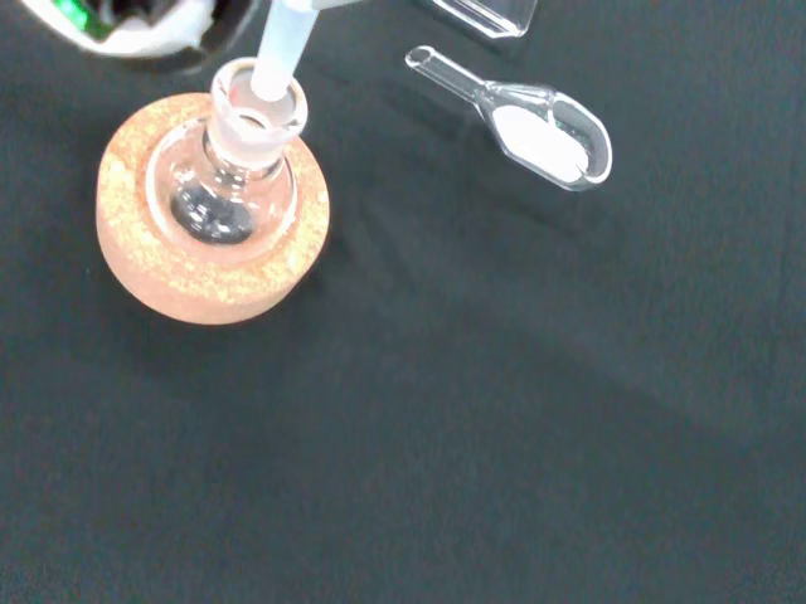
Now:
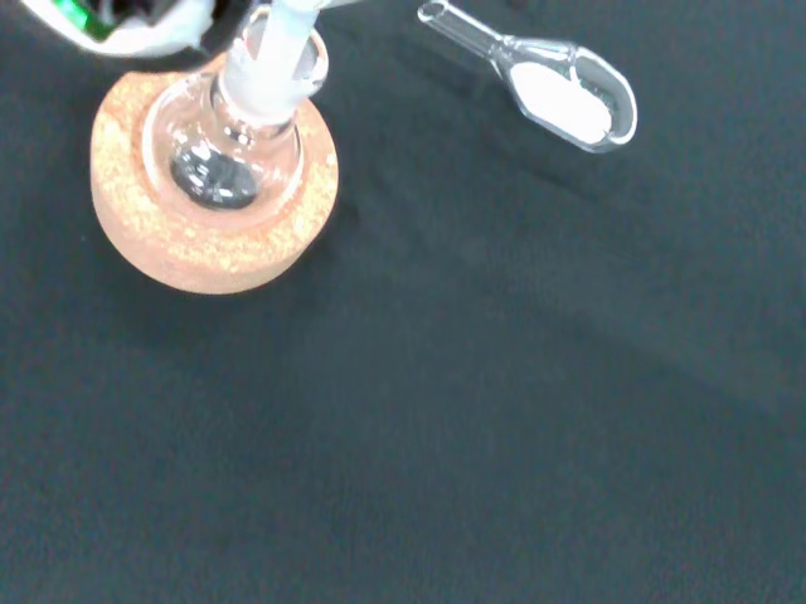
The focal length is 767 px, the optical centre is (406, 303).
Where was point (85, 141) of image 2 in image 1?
[91, 180]
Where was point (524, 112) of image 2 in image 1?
[506, 152]
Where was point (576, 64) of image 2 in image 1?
[553, 108]
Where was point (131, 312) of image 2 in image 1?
[132, 342]
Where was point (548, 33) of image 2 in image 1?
[528, 79]
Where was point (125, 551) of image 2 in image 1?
[123, 572]
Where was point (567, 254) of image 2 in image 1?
[546, 287]
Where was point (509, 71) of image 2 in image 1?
[491, 113]
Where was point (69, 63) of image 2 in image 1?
[76, 106]
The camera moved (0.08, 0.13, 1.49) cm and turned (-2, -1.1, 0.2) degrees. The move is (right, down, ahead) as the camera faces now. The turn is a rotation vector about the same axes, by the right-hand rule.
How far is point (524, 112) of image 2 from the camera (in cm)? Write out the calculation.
Same point in image 1: (506, 152)
Lens distortion: small
Without the rotation = (506, 152) rotated by (2, 1.1, -0.2) degrees = (521, 123)
Parallax in y = 123 - 112 = 11 px
Pixels from centre = 123 - 303 = -180 px
Depth = (focal length * move down - pixels from centre * move ahead) / parallax = (767 * 0.13 - (-180) * 1.49) / 11 = (99.71 - (-268.2)) / 11 = 367.91 / 11 = 33.4 cm
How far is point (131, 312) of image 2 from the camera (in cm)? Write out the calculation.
Same point in image 1: (132, 342)
Lens distortion: small
Without the rotation = (132, 342) rotated by (2, 1.1, -0.2) degrees = (149, 316)
Parallax in x = 149 - 131 = 18 px
Pixels from centre = 149 - 406 = -257 px
Depth = (focal length * move right - pixels from centre * move ahead) / parallax = (767 * 0.08 - (-257) * 1.49) / 18 = (61.36 - (-382.93)) / 18 = 444.29 / 18 = 24.7 cm
